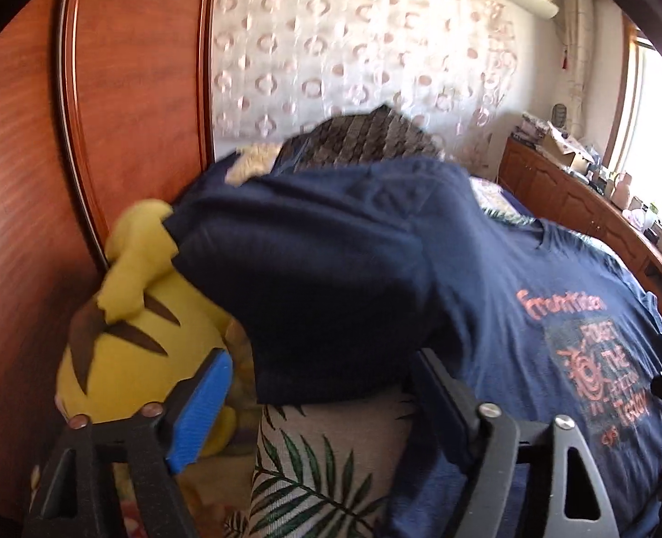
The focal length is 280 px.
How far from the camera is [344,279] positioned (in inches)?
5.83

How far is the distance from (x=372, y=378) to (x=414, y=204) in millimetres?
132

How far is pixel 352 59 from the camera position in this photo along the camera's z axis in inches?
59.56

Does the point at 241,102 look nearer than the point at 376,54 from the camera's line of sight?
No

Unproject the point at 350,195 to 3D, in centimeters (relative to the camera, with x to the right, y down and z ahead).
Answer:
(1.5, -5.6, 21.1)

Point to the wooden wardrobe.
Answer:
(19, 248)

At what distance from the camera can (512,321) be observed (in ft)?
0.646

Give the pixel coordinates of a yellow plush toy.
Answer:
(134, 340)

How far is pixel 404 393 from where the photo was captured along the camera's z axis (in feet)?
0.518

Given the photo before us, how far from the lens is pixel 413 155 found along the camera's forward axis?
286 mm

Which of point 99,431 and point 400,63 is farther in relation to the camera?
point 400,63

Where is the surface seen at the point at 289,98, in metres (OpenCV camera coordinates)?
(-0.275, -1.172, 1.686)

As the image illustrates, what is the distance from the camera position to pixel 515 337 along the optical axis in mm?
188

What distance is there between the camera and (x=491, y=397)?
14.9 centimetres

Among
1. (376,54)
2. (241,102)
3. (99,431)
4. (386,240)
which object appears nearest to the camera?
(99,431)

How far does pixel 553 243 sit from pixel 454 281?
12.68 inches

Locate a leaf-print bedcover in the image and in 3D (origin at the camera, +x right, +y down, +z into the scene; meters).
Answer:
(318, 472), at (-0.005, 0.103, 0.117)

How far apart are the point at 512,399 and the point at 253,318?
7.04 inches

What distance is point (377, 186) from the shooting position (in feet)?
0.735

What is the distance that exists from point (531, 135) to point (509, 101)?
31.4 cm
